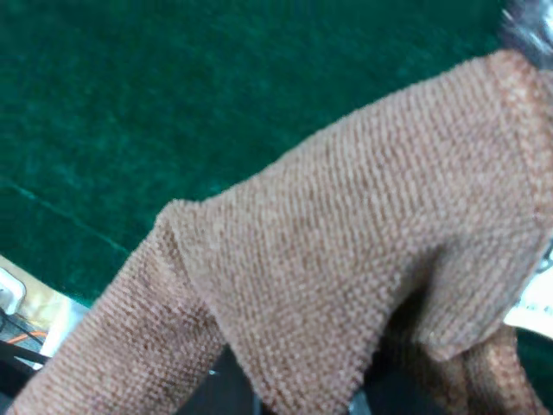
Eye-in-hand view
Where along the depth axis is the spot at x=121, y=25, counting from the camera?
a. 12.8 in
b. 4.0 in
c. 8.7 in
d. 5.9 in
a
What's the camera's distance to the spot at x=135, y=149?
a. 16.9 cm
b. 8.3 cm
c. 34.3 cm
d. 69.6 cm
c
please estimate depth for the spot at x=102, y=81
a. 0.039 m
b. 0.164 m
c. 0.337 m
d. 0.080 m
c
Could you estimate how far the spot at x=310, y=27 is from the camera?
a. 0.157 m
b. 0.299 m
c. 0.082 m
b
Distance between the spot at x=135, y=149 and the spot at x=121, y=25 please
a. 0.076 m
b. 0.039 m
a
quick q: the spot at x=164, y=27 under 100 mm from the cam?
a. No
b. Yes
a
